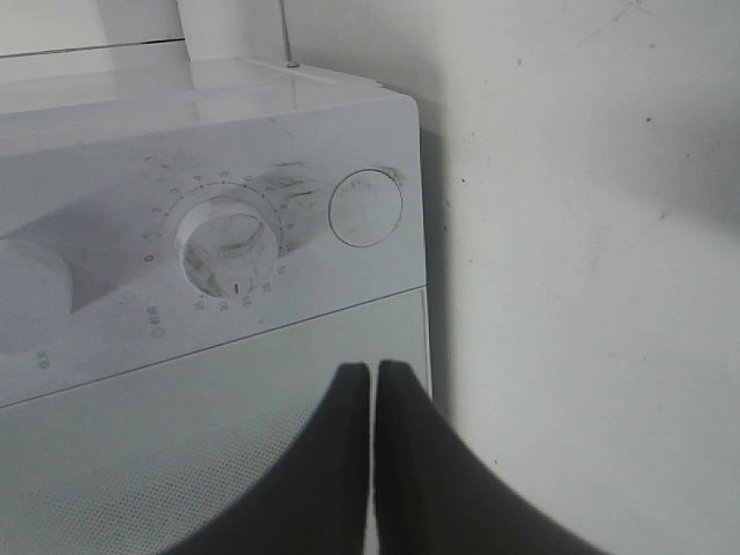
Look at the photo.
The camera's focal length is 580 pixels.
**Question:** From the camera's perspective, is 'to the left of the timer knob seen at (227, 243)' a wrong description of where the small round recessed button seen at (365, 207) is?
**Answer:** yes

**Question:** In image pixels, stepping by dx = x of the timer knob minus x of the small round recessed button seen at (365, 207) moves you which way, right or left?
**Answer:** left

